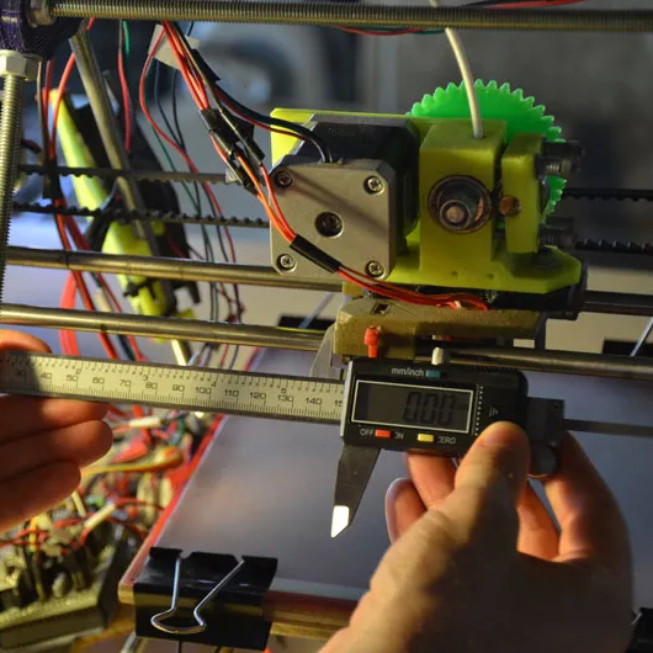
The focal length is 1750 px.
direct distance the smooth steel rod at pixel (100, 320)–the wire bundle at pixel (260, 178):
11.2 centimeters
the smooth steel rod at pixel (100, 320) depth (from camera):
68.3 centimeters
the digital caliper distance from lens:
64.4 centimeters
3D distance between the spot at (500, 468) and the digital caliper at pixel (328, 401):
9.0 centimeters
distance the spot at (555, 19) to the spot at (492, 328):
12.8 centimeters
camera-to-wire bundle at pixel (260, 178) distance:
60.1 centimeters
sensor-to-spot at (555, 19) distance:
54.1 centimeters
